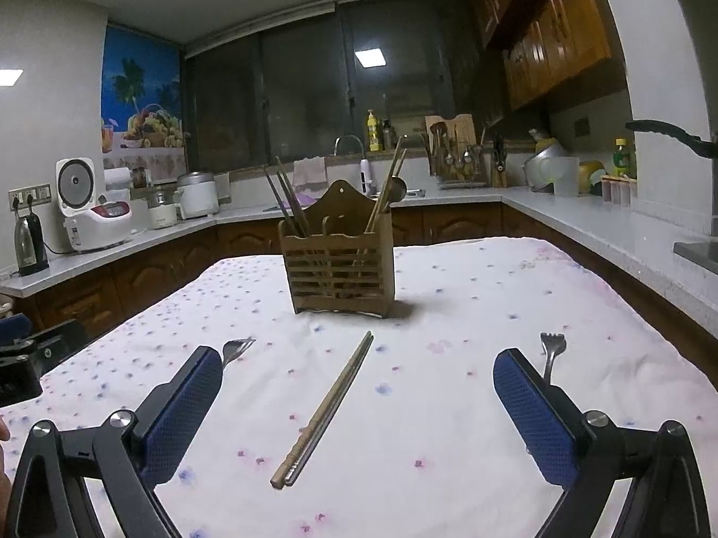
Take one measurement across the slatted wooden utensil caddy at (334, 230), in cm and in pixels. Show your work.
Physical span: about 18.8 cm
Endpoints: (333, 183), (338, 311)
Apparent span = sqrt((338 - 333)^2 + (311 - 183)^2) = 128 px
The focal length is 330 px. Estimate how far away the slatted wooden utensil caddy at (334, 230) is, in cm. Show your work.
Depth = focal length * physical span / apparent span = 330 * 18.8 / 128 = 48.5 cm
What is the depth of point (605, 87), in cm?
93.6
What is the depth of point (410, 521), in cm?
14.7
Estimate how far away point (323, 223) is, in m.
0.436
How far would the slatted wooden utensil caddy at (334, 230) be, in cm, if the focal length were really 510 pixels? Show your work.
Depth = focal length * physical span / apparent span = 510 * 18.8 / 128 = 74.9 cm
